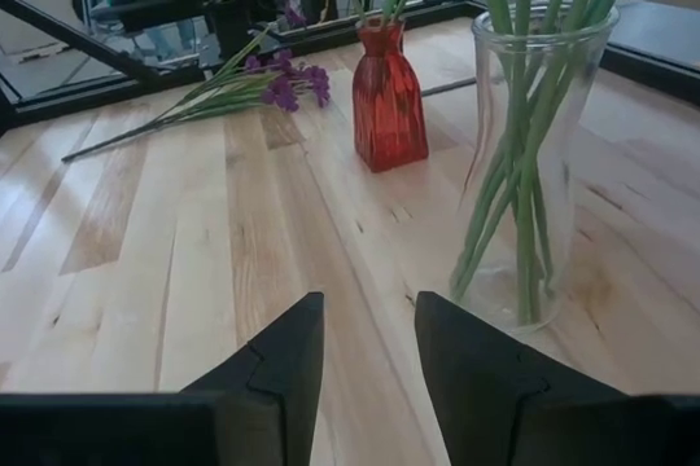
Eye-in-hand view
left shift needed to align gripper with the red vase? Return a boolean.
False
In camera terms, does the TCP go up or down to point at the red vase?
Up.
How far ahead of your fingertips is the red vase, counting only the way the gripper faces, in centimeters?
25.3 centimetres.
